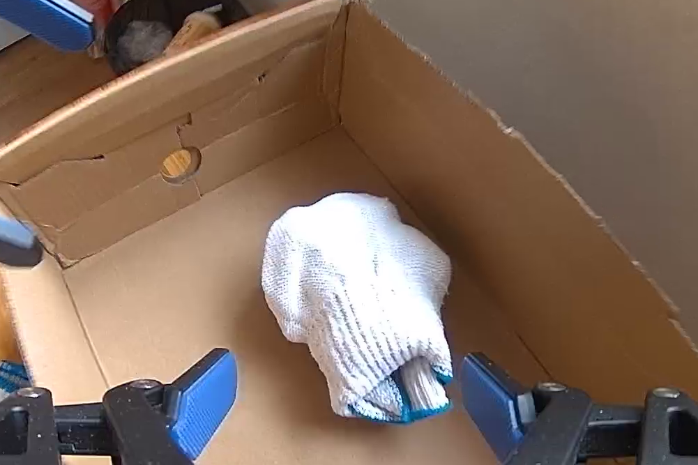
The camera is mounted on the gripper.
**Question:** What are the coordinates, in cm, of the rolled white glove in a camera-centered frame with axes x right, y down, z forward?
**Answer:** (0.4, 2.6, 24.1)

